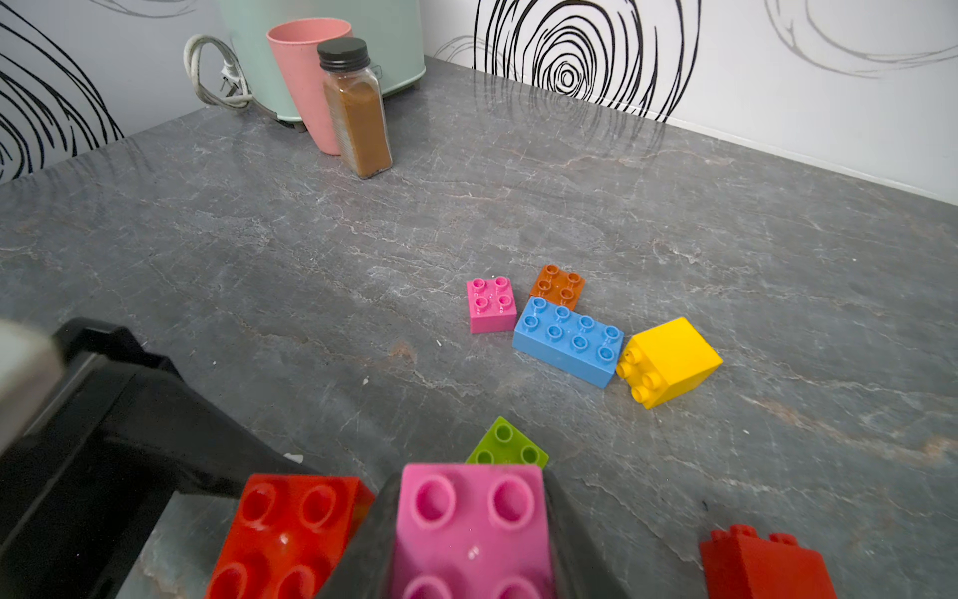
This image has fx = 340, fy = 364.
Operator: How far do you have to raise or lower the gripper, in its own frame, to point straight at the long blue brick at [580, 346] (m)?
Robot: 0.030m down
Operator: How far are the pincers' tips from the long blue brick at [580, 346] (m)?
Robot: 0.134m
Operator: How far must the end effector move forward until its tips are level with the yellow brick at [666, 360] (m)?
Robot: 0.092m
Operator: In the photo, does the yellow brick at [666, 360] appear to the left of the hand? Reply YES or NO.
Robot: NO
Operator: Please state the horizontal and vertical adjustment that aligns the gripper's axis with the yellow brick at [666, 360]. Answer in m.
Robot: 0.110m right, then 0.026m down
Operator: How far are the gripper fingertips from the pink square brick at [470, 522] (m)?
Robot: 0.028m
